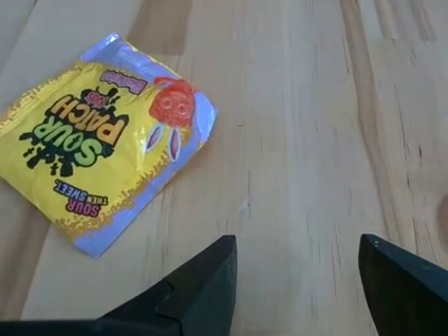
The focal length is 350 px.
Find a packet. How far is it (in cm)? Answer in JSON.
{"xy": [91, 142], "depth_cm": 12.5}
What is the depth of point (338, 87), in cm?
16.4
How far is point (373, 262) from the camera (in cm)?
9.4
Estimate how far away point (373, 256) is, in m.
0.09
